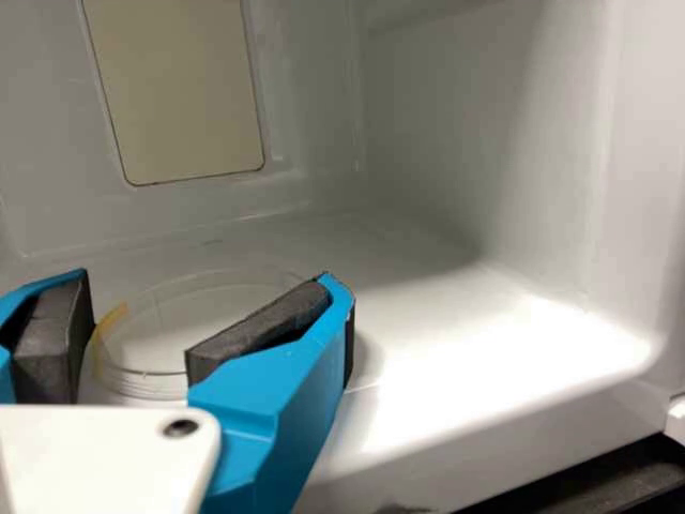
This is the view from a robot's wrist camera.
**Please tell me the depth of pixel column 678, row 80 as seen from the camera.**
Somewhere near 14.0 centimetres.

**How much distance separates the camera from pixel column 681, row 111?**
Estimated at 14.1 centimetres.

